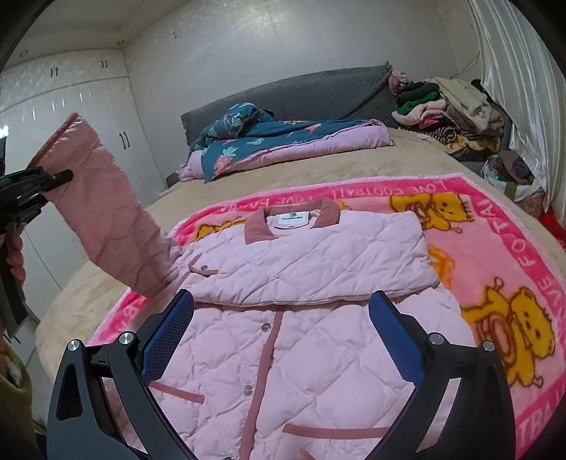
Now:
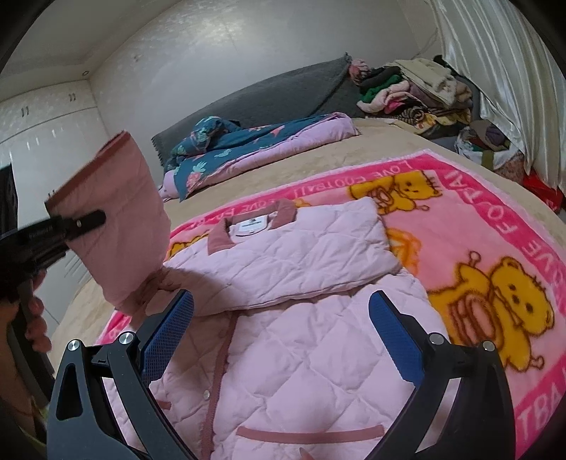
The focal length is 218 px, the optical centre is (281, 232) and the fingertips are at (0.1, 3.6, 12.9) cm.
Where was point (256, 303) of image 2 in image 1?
[308, 300]
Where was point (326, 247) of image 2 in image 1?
[376, 254]
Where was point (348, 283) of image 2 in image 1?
[397, 291]
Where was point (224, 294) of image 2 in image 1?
[271, 286]
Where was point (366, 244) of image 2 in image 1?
[412, 256]
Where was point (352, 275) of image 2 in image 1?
[401, 284]
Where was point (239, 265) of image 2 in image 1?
[287, 260]
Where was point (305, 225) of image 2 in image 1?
[354, 229]
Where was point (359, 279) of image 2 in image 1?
[406, 288]
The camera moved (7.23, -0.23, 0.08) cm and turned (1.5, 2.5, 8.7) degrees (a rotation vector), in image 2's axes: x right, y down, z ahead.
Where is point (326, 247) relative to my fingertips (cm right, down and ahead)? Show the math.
Match in image 1: (376, 254)
Lens distortion: too large to triangulate
Depth ≈ 32.2 cm
Right of the camera = (x - centre x) * depth / focal length = (326 - 281) * 32.2 / 218 = 6.6 cm
Down from the camera = (y - centre y) * depth / focal length = (247 - 232) * 32.2 / 218 = 2.2 cm
Offset = (right, down, depth) - fingertips = (6.6, 2.2, 32.2) - (0.1, 3.6, 12.9) = (6.5, -1.4, 19.3) cm
Would closing now pinch that exact spot? no
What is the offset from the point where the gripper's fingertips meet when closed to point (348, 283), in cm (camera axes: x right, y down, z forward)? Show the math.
Match in image 1: (397, 291)
Lens distortion: too large to triangulate
Depth ≈ 26.3 cm
Right of the camera ≈ 8.6 cm
Down from the camera ≈ 6.5 cm
Offset = (right, down, depth) - fingertips = (8.6, 6.5, 26.3) - (0.1, 3.6, 12.9) = (8.5, 2.9, 13.4) cm
Would closing now pinch that exact spot? no
